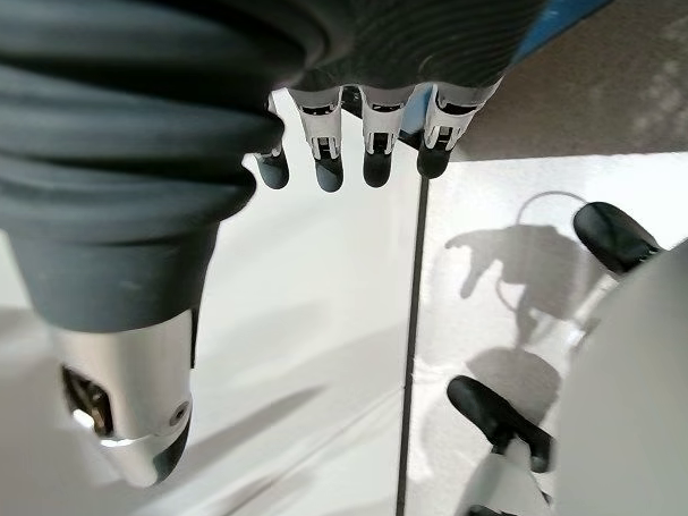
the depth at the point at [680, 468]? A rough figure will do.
From where the picture was taken, the point at [680, 468] is about 4 inches away.
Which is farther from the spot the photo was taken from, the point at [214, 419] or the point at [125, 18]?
In terms of distance to the camera, between the point at [214, 419] and the point at [125, 18] the larger belongs to the point at [214, 419].
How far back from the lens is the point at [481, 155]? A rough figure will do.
The estimated depth of the point at [481, 155] from the camera is 27 inches.
